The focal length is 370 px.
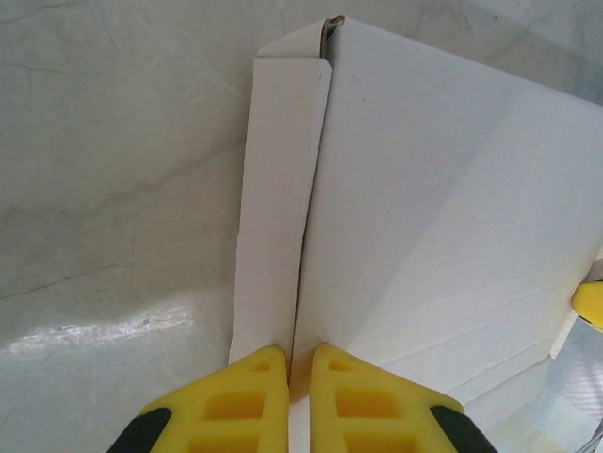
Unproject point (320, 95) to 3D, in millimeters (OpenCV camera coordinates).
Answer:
(5, -26, 72)

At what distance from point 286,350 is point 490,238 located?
0.275 feet

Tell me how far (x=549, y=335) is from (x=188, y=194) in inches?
8.73

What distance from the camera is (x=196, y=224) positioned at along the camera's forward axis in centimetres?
9.7

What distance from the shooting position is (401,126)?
8.6cm

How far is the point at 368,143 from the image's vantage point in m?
0.083

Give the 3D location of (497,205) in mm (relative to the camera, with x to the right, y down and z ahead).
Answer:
(67, -7, 122)

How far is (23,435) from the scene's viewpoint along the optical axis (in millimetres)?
92

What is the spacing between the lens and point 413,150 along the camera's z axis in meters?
0.091

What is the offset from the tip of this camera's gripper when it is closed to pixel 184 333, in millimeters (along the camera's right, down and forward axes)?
(-33, -5, 14)

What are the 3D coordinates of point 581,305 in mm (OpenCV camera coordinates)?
(152, 41, 195)

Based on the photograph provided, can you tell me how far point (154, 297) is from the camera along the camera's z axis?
0.098 m

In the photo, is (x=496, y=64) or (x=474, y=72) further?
(x=496, y=64)

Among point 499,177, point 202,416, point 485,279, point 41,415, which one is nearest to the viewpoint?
point 202,416

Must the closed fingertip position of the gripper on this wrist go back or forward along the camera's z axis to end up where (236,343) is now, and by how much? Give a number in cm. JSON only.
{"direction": "forward", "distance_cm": 1.8}

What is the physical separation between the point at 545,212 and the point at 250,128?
0.124 meters

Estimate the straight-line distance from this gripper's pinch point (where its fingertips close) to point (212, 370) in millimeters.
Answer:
38

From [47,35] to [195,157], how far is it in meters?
0.036

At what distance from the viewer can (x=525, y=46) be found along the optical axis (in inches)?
5.73

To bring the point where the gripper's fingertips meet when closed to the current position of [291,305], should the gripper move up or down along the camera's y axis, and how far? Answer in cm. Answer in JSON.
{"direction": "up", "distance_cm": 1.7}

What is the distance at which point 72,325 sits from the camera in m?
0.089

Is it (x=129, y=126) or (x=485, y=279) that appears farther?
(x=485, y=279)

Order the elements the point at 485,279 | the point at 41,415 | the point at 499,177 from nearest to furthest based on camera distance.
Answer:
the point at 41,415 → the point at 499,177 → the point at 485,279

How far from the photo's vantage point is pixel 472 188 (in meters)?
0.111

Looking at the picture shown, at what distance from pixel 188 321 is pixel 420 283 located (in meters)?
0.070

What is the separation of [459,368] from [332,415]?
0.118 meters

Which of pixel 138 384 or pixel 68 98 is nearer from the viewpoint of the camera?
pixel 68 98
